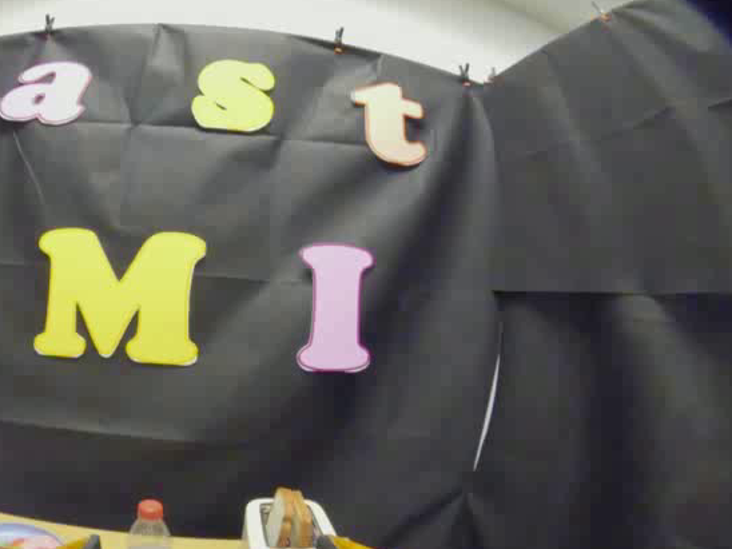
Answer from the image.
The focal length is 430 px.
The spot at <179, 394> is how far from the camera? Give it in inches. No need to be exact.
around 30 inches
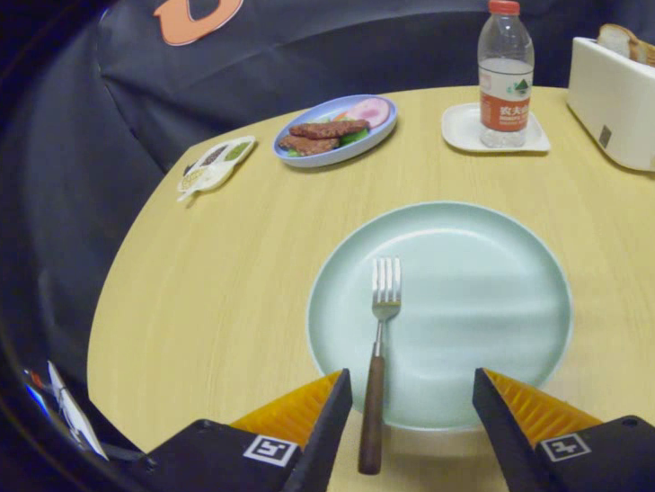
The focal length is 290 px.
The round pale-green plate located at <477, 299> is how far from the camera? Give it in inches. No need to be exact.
around 8 inches
